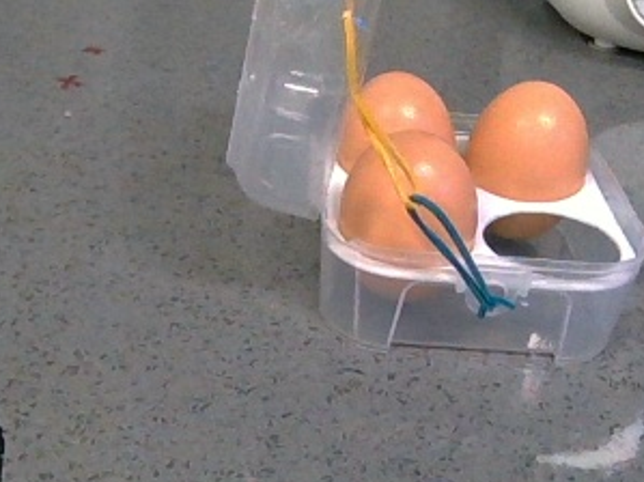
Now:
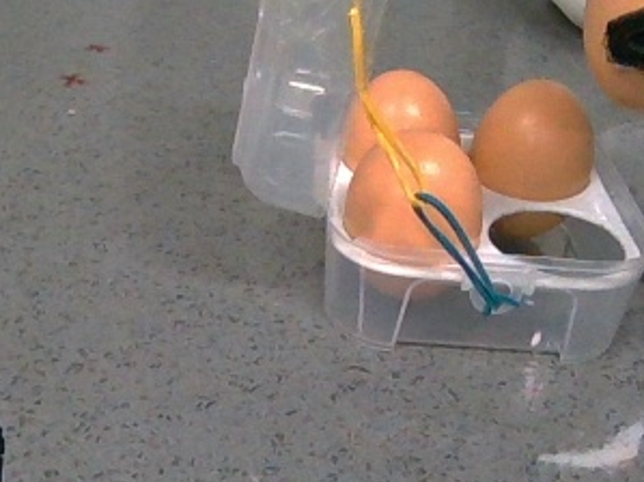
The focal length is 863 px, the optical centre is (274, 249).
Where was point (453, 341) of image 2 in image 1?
[448, 342]
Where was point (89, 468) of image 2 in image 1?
[84, 470]
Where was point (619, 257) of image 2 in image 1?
[614, 258]
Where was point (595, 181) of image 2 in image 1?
[590, 183]
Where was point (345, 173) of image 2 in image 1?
[340, 174]
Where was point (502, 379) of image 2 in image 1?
[497, 381]
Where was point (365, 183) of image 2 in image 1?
[359, 185]
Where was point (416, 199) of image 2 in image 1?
[410, 201]
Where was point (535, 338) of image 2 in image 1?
[531, 340]
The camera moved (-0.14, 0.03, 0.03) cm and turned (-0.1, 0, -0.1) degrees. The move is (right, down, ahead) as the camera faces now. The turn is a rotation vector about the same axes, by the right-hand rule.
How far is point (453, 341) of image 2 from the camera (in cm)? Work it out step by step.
Same point in image 1: (448, 342)
Lens distortion: small
Corrected for the turn = (448, 342) rotated by (0.1, 0, 0.1) degrees = (448, 341)
Disparity in x = 448 − 453 = -5 px, too small to triangulate
Depth ≈ 26.5 cm
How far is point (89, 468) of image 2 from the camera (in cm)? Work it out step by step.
Same point in image 1: (84, 470)
Lens distortion: small
Corrected for the turn = (84, 470) rotated by (0.1, 0, 0.1) degrees = (84, 468)
Disparity in x = 84 − 89 = -5 px, too small to triangulate
Depth ≈ 21.9 cm
